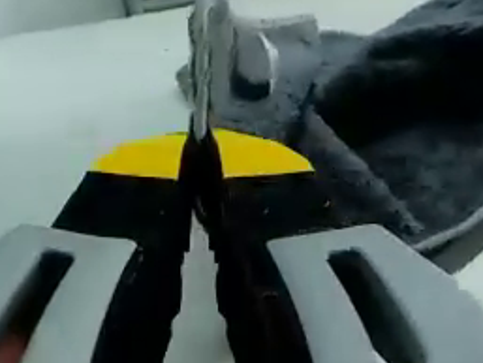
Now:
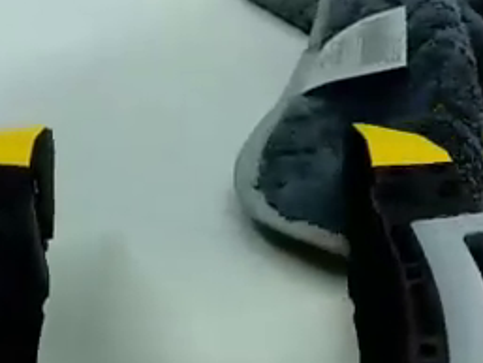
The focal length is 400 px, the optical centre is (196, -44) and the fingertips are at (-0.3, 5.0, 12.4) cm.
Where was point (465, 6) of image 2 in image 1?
[307, 106]
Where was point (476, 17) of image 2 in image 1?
[312, 116]
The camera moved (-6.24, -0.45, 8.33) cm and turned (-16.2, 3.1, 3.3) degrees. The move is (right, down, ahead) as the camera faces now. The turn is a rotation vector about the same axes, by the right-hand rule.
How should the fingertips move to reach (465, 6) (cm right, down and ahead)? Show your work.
In image 1: (307, 106)
Lens distortion: too large to triangulate
Estimated depth: about 14.4 cm
Right of the camera: about 11.7 cm
Down from the camera: about 2.2 cm
Offset = (right, down, depth) - fingertips = (11.7, 2.2, 14.4) - (-0.3, 5.0, 12.4) = (12.0, -2.8, 2.0) cm
Would the fingertips close on that exact spot? no
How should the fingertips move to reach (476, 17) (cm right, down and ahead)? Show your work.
In image 1: (312, 116)
Lens distortion: too large to triangulate
Estimated depth: about 13.3 cm
Right of the camera: about 11.5 cm
Down from the camera: about 2.5 cm
Offset = (right, down, depth) - fingertips = (11.5, 2.5, 13.3) - (-0.3, 5.0, 12.4) = (11.8, -2.5, 0.9) cm
Would the fingertips close on that exact spot? no
